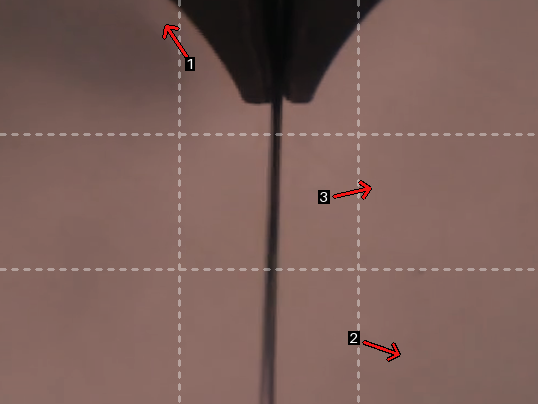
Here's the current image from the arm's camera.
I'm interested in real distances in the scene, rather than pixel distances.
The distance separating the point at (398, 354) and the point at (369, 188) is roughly 5.0 centimetres.
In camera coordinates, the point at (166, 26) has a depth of 19.5 centimetres.
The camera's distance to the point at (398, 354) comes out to 14.4 centimetres.
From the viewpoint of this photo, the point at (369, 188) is 16.6 centimetres away.
